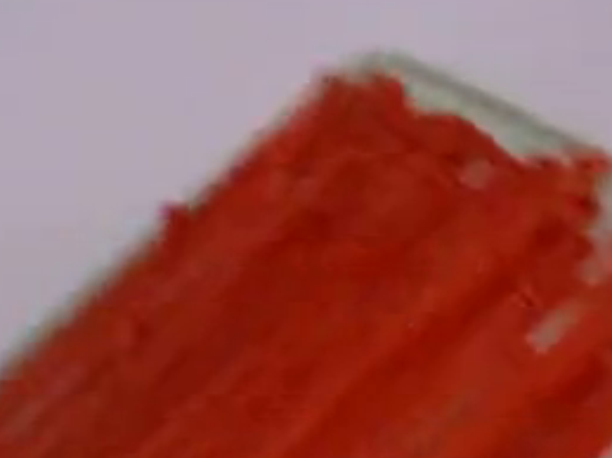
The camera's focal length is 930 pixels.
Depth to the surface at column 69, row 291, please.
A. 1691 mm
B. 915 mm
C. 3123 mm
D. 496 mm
D. 496 mm
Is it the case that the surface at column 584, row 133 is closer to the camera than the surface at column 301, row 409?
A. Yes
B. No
B. No
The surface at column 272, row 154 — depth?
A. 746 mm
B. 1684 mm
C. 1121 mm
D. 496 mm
D. 496 mm
